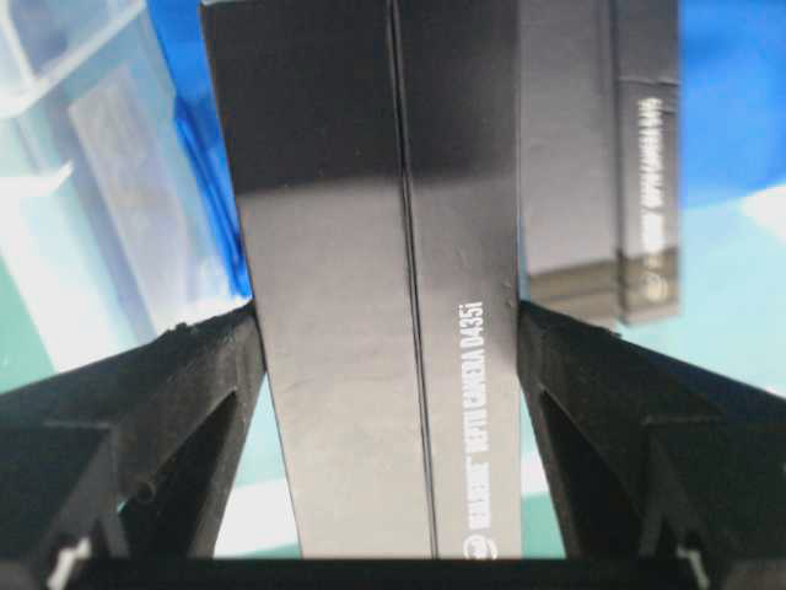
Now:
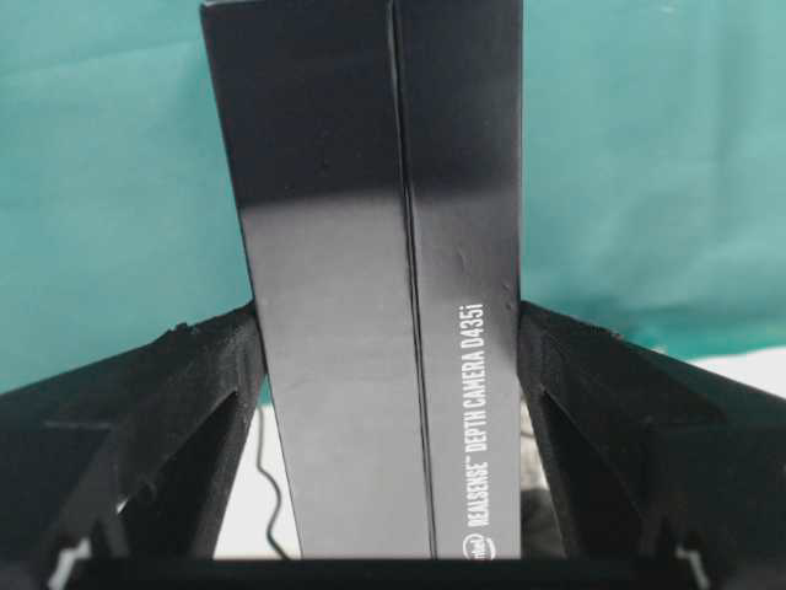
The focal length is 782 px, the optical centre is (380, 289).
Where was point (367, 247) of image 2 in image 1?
moved
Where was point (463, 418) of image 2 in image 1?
moved
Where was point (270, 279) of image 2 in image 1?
moved
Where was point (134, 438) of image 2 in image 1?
on the gripper
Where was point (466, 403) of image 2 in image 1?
moved
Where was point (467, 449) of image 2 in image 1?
moved
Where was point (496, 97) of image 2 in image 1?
moved
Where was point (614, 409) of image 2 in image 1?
on the gripper
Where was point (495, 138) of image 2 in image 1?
moved
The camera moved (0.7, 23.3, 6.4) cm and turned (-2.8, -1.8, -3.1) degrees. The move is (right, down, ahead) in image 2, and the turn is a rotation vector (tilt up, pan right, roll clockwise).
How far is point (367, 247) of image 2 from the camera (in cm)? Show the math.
Same point in image 1: it moved, so can't triangulate
Estimated depth ≈ 14.7 cm
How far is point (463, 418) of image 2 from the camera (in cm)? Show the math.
Same point in image 1: it moved, so can't triangulate
Estimated depth ≈ 16.3 cm
